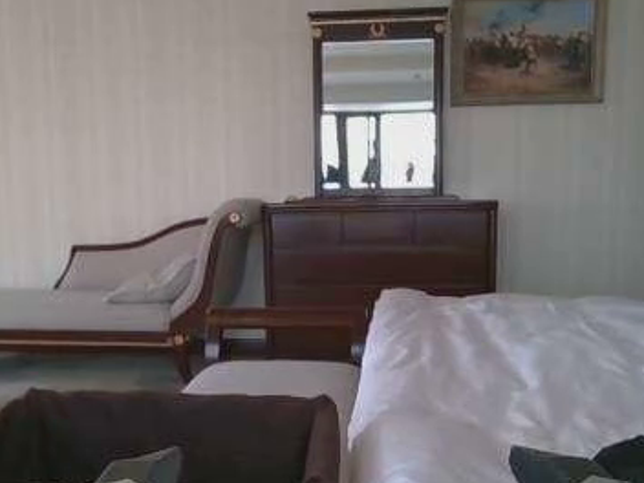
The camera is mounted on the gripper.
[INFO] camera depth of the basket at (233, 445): 90 cm.
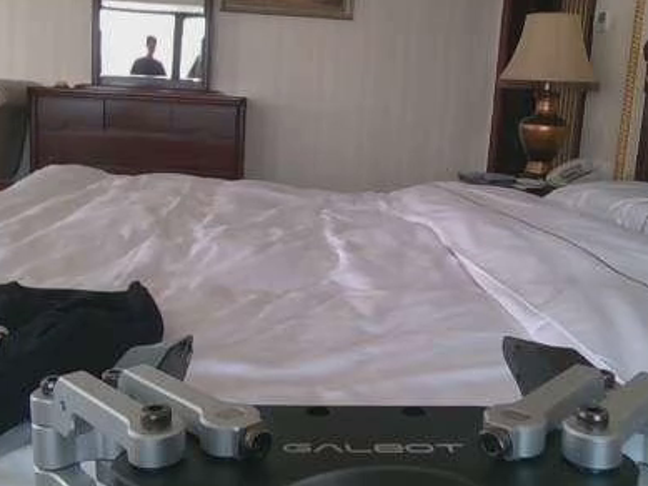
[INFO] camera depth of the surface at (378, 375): 72 cm.
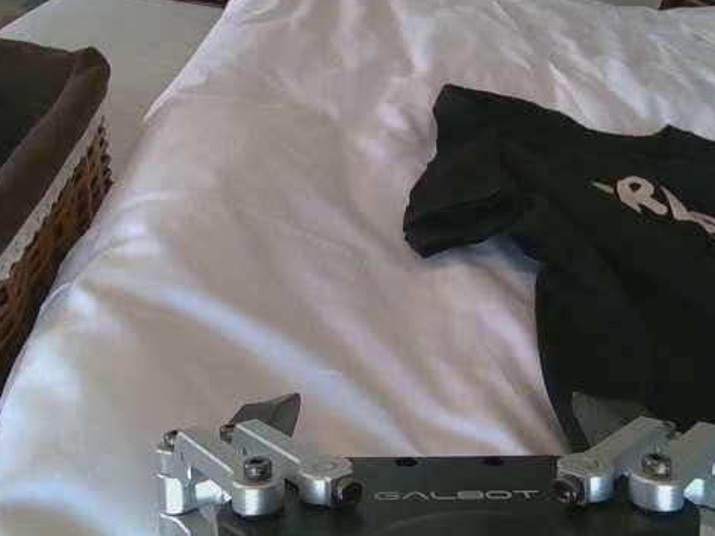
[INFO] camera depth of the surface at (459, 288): 39 cm.
